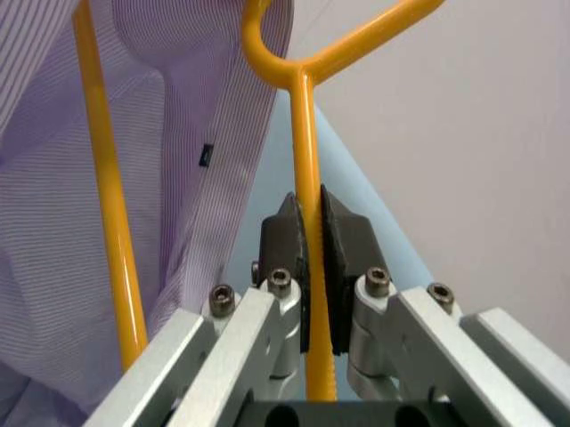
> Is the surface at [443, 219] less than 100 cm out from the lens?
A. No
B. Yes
B.
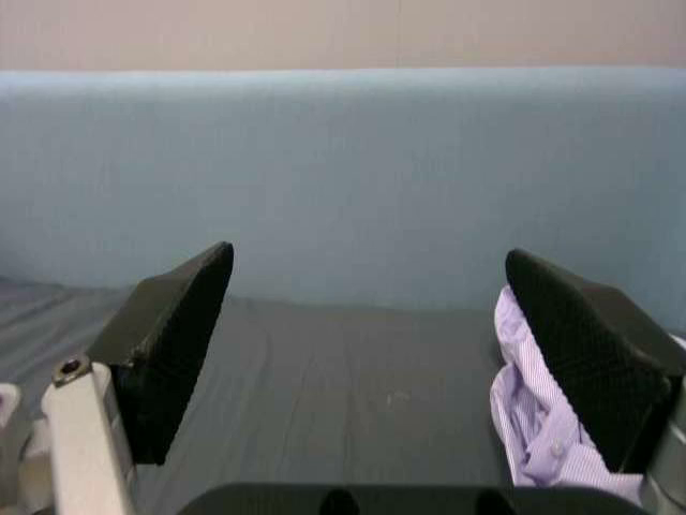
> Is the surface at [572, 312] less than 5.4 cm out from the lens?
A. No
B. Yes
A.
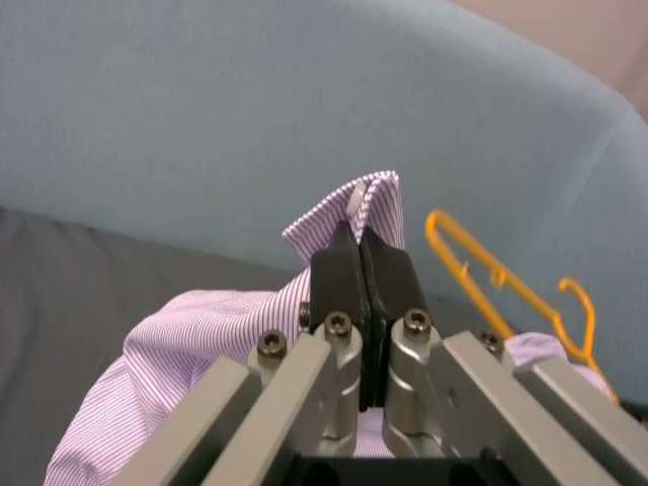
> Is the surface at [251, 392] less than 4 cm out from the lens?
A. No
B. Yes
A.
